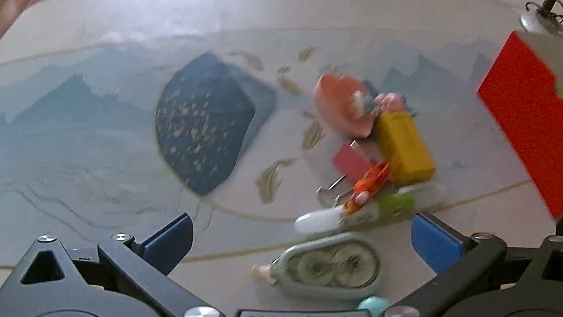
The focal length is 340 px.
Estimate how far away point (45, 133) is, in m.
0.280
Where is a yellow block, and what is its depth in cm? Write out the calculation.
Position in the image: (404, 145)
Opposite edges: (382, 155), (423, 140)
Apparent size = √((423 - 382)² + (155 - 140)²) = 44 px
Real size ≈ 4.1 cm
Distance = focal length · real size / apparent size = 340 · 4.1 / 44 = 31.7 cm
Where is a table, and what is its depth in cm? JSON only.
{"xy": [79, 22], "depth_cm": 40.7}
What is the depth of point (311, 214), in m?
0.260
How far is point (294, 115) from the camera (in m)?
0.346
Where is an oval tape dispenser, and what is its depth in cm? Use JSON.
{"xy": [329, 268], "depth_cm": 23.3}
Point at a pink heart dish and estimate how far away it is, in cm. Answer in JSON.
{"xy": [343, 104], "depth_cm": 32.1}
